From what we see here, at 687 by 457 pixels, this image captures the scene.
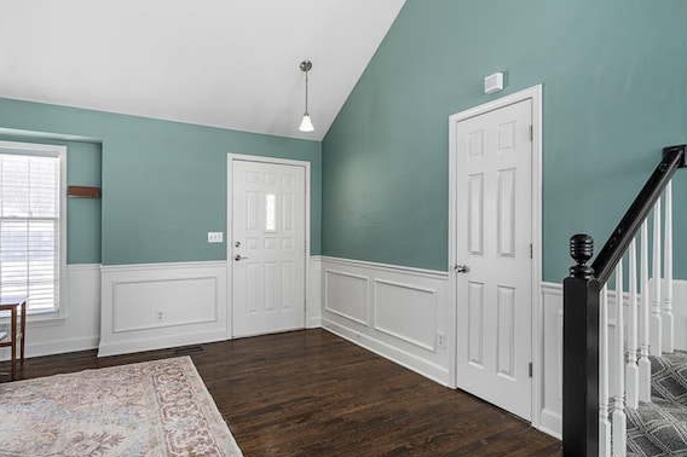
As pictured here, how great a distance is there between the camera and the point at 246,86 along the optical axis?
4.06 meters

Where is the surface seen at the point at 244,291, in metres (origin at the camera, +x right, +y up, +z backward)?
(-1.20, -0.77, -4.62)

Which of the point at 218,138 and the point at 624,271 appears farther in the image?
the point at 218,138

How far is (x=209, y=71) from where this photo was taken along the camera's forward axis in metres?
3.80

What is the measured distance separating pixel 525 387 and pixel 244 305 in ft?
10.3

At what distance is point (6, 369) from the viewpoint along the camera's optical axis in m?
3.46

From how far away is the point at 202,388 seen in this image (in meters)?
3.06

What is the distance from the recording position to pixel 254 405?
2.80m

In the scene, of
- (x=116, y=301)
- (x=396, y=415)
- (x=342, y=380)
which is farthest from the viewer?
(x=116, y=301)

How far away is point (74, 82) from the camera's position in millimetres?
3538

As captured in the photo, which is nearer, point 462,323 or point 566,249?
point 566,249

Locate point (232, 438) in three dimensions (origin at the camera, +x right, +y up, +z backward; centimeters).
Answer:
(-68, -128, -234)

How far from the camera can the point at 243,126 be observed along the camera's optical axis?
4.56 metres

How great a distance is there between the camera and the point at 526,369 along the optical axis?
8.57 feet

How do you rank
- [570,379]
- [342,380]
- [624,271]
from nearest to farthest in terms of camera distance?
[570,379]
[624,271]
[342,380]

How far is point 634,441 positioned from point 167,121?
4.56 meters

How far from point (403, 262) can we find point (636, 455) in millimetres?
2312

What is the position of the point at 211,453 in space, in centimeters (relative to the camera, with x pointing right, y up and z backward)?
(-75, -128, -217)

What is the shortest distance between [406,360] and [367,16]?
3.29 metres

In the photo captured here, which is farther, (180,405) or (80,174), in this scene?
(80,174)

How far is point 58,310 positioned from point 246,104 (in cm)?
294

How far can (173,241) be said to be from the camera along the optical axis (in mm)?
4236

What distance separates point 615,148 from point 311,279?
3.66 metres
